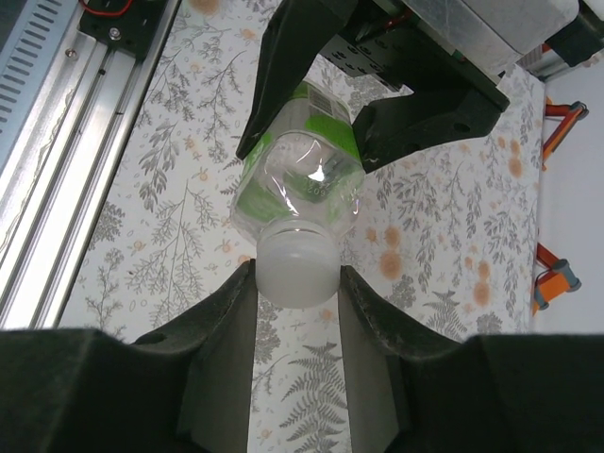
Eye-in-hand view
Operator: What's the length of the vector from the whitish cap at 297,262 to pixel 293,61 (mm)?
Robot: 94 mm
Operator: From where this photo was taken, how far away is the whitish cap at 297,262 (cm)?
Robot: 14.0 cm
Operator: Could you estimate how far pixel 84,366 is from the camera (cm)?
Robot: 3.5 cm
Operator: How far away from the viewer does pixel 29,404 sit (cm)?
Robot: 3.0 cm
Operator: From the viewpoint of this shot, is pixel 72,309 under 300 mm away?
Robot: no
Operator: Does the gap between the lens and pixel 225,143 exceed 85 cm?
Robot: no
